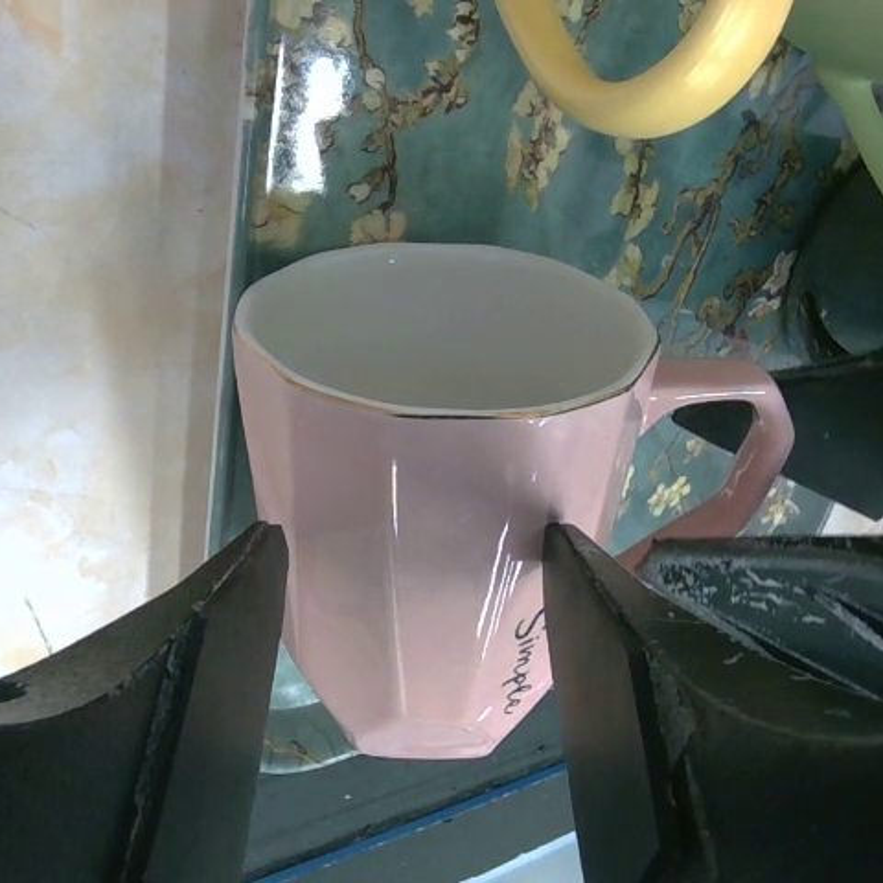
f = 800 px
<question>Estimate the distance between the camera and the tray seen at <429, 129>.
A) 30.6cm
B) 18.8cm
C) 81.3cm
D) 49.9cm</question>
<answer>B</answer>
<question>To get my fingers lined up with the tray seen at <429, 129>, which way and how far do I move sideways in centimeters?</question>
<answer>0.4cm to the right</answer>
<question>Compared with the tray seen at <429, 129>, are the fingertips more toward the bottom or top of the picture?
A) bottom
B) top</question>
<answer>A</answer>
